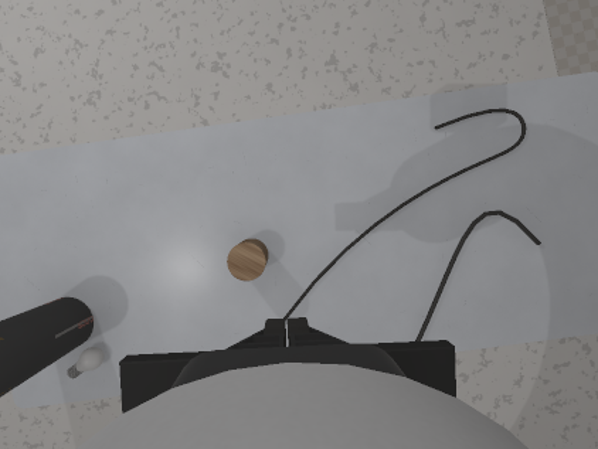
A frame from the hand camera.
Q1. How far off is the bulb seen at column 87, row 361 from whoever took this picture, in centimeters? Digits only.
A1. 31.1

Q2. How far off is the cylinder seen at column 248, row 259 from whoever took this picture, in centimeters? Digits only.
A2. 29.1

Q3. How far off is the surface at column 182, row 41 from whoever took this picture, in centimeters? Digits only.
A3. 32.4

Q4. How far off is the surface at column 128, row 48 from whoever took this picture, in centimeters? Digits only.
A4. 32.2

